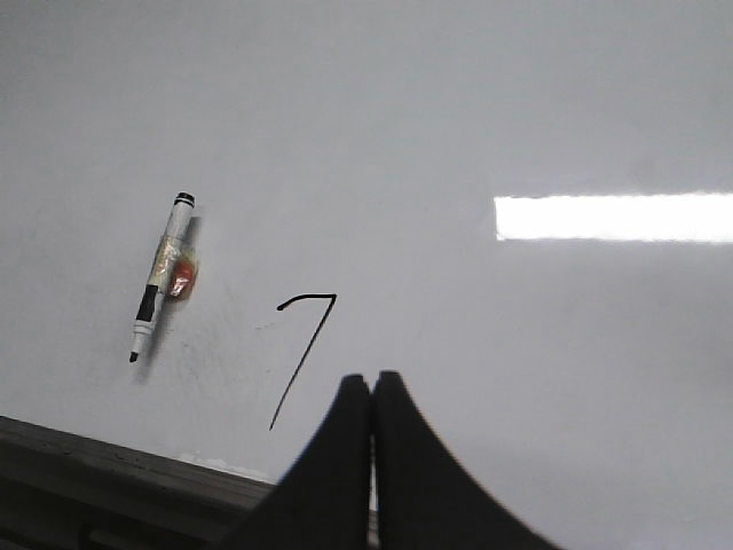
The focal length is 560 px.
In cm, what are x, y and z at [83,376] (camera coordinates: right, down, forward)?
(-22.5, 8.9, 44.3)

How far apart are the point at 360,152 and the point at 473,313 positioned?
16.2 cm

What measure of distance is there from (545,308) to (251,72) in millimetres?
343

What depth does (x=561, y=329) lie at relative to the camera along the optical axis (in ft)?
1.084

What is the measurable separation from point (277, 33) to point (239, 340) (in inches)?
11.55

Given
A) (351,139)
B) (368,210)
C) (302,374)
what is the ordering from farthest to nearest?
(351,139) → (368,210) → (302,374)

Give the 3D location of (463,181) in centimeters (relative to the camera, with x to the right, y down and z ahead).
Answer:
(6.5, -5.7, 39.4)

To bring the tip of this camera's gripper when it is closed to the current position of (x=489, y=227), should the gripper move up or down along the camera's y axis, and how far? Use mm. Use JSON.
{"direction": "up", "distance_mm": 56}

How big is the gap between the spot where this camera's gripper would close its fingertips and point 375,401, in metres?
0.020

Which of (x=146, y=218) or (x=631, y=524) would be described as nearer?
(x=631, y=524)

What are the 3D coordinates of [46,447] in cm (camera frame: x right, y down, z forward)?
(-24.2, 13.7, 42.2)

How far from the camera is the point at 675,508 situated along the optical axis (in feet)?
0.908

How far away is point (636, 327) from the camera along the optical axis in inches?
12.48

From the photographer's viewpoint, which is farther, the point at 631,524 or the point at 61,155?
the point at 61,155

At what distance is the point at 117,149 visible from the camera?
0.537m

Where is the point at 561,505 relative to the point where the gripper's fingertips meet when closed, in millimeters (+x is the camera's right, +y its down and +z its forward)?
(98, 94, 177)

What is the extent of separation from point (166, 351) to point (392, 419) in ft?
1.220

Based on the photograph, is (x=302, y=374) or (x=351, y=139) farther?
(x=351, y=139)

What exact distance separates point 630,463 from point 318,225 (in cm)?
25.4

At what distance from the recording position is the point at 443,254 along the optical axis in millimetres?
377

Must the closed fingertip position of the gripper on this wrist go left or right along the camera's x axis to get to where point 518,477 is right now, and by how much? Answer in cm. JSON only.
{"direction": "right", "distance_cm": 7.9}

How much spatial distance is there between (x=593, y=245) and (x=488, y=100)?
138 mm

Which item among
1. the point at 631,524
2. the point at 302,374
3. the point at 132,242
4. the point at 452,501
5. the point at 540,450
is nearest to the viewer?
the point at 452,501

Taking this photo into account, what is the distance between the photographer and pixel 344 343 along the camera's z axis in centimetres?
37.6

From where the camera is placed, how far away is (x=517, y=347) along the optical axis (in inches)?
13.18

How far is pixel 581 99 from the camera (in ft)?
1.270

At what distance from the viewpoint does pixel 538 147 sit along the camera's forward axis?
1.259ft
